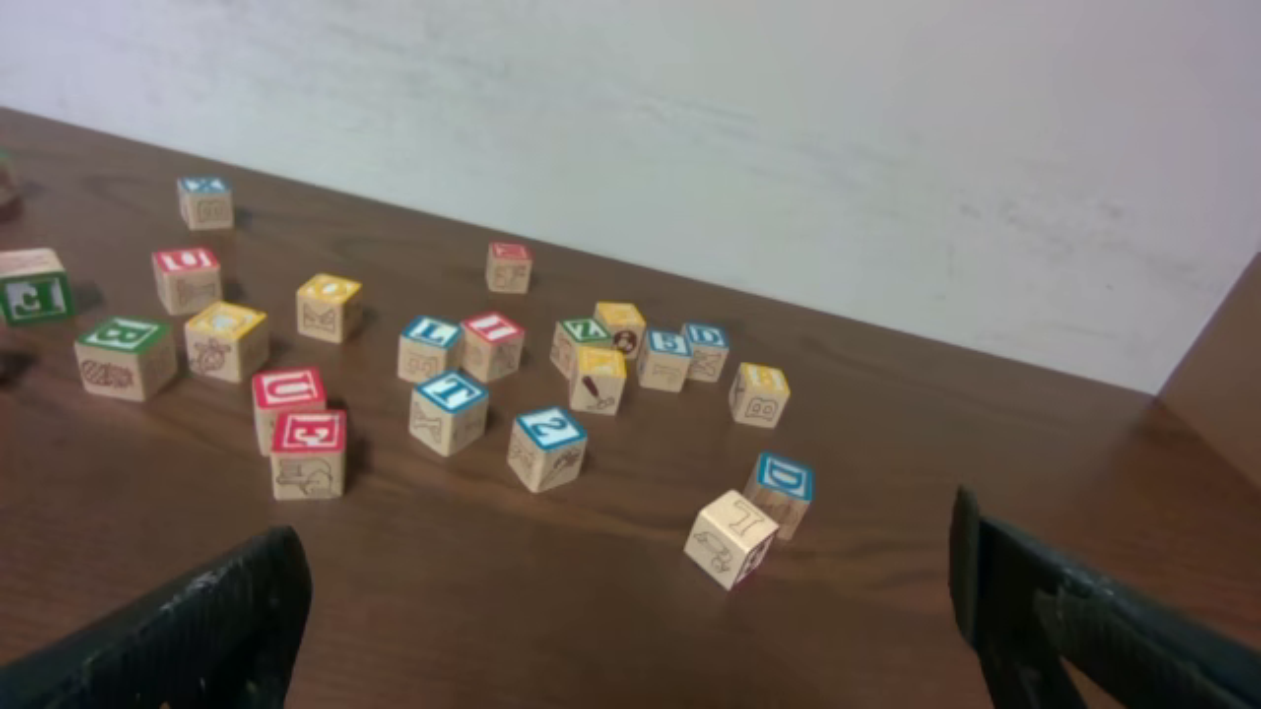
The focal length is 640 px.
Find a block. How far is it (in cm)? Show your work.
Location: (125, 351)
Edges: (126, 318), (126, 398)
Apparent size = 398 - 318 = 80 px
True size ≈ 4.2 cm
Distance from the camera = focal length · true size / apparent size = 640 · 4.2 / 80 = 33.6 cm
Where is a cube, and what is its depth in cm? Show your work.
Location: (548, 436)
Edges: (547, 408), (547, 489)
Apparent size = 489 - 408 = 81 px
True size ≈ 4.3 cm
Distance from the camera = focal length · true size / apparent size = 640 · 4.3 / 81 = 34.0 cm
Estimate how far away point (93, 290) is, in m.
0.40
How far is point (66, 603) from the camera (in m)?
0.24
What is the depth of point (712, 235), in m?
0.61
